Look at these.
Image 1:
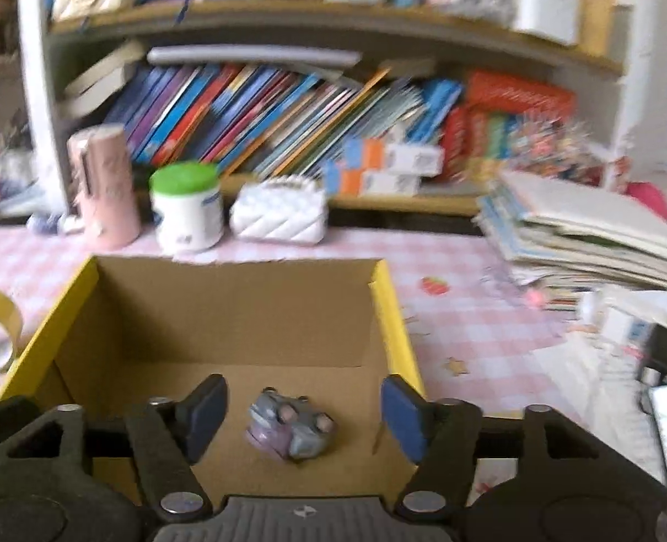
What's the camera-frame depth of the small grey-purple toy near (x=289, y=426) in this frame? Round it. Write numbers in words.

eleven inches

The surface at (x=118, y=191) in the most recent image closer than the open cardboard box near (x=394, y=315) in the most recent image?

no

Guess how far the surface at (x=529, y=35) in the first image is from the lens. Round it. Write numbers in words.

nineteen inches

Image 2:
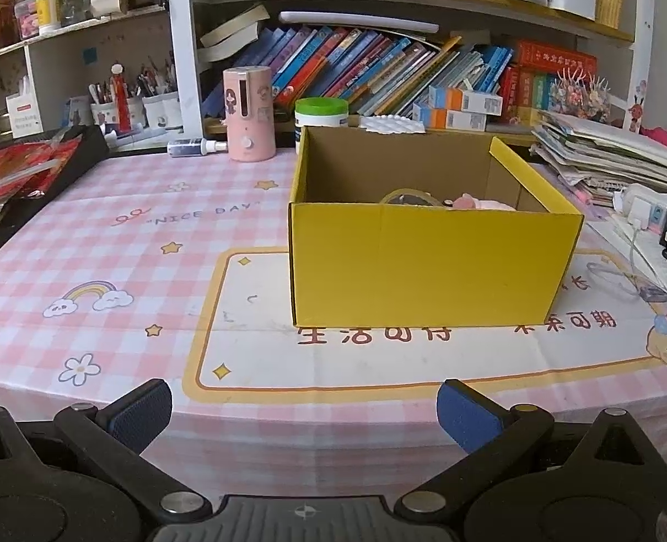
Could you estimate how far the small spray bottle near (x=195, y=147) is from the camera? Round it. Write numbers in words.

twenty-eight inches

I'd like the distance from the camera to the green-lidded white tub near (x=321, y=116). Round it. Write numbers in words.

twenty-six inches

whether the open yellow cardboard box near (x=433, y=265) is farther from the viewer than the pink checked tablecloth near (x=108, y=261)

no

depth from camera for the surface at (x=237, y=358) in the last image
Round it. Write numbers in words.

thirteen inches

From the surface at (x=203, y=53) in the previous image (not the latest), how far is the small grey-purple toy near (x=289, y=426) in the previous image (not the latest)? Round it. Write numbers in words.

twenty inches

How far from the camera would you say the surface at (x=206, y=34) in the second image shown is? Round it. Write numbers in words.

twenty-seven inches

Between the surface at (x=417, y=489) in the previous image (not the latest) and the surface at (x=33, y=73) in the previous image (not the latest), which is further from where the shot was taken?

the surface at (x=33, y=73) in the previous image (not the latest)

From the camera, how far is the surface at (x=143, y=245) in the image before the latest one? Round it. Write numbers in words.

twenty-one inches

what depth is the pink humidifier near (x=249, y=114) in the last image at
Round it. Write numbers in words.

twenty-six inches

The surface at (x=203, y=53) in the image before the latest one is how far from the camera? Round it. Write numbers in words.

twenty inches

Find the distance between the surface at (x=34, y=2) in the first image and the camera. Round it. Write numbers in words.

fifteen inches

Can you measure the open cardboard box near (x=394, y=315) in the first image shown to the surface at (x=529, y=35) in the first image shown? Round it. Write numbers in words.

twenty inches

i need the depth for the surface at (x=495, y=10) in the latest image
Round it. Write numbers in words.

twenty-seven inches

